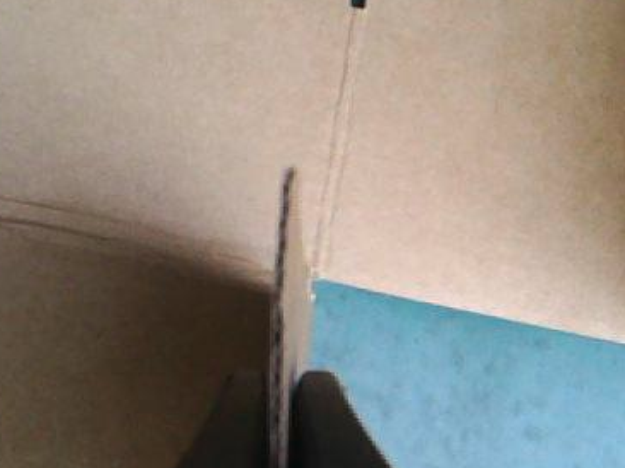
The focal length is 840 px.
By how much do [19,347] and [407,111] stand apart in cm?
9.6

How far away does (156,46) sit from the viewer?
0.164m

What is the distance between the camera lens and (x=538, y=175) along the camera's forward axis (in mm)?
207

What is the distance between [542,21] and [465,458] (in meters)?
0.106

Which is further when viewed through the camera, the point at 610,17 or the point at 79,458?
the point at 610,17

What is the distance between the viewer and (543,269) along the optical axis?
20.6 centimetres

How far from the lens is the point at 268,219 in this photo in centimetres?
17.4

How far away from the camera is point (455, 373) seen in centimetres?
19.6

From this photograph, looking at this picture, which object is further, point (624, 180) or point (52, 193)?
point (624, 180)

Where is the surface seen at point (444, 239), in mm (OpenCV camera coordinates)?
(30, 1, 193)

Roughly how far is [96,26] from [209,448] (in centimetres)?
9.5

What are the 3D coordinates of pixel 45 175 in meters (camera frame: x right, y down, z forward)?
(-0.049, -0.011, 0.153)

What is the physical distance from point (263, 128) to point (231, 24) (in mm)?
22

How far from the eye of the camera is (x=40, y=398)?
15.2 centimetres

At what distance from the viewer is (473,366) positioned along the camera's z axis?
0.198m

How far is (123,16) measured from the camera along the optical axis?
6.33 inches

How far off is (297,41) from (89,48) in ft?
0.146

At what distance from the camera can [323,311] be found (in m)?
0.181

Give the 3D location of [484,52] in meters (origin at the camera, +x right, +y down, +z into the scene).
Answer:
(0.040, -0.043, 0.200)

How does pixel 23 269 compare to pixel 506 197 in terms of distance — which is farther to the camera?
pixel 506 197

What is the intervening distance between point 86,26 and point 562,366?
136mm
